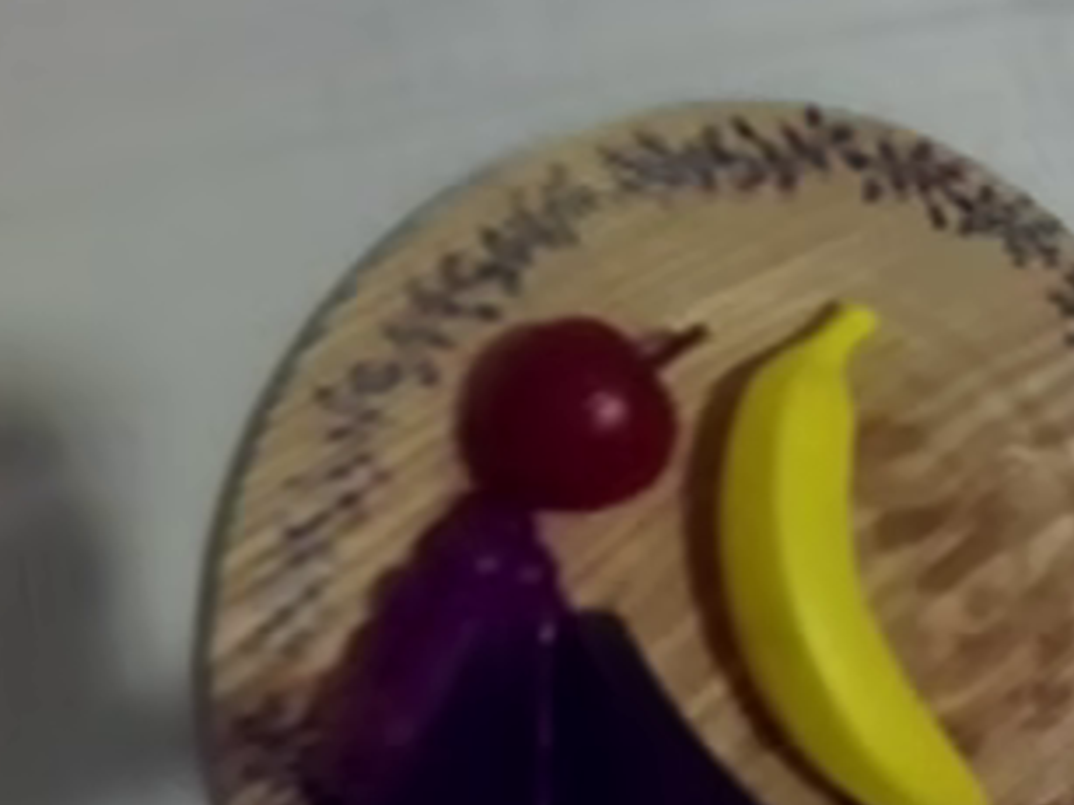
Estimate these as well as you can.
If the image were rotated 180 degrees, which side of the small red fruit near (x=568, y=421) would the banana near (x=830, y=680) be on, left or right?
(A) left (B) right
(A) left
In a coordinate system for this image where y increases upward, would the banana near (x=830, y=680) get a higher y value than the small red fruit near (x=568, y=421)?
(A) yes (B) no
(B) no
Two claims: the banana near (x=830, y=680) is to the left of the small red fruit near (x=568, y=421), or the banana near (x=830, y=680) is to the right of the small red fruit near (x=568, y=421), from the camera's view. Which direction appears in the true claim: right or left?
(A) right (B) left
(A) right
